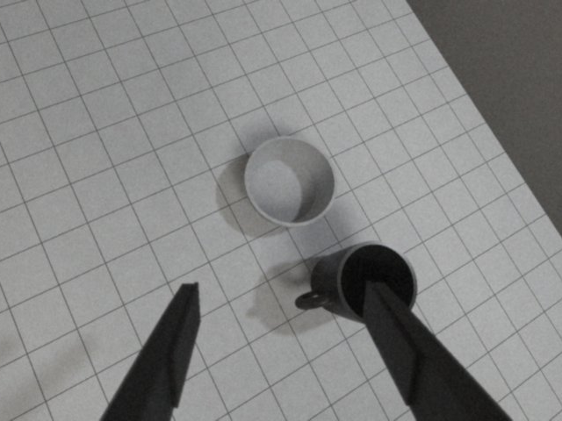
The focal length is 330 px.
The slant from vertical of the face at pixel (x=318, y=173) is 14°.
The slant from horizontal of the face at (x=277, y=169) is 0°.
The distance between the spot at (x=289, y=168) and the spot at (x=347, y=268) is 0.134 metres.
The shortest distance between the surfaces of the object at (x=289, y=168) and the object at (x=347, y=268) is 0.038 metres.
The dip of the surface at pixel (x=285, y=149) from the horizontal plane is 78°.
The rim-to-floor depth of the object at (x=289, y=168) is 0.041 metres.
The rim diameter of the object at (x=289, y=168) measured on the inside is 0.094 metres.
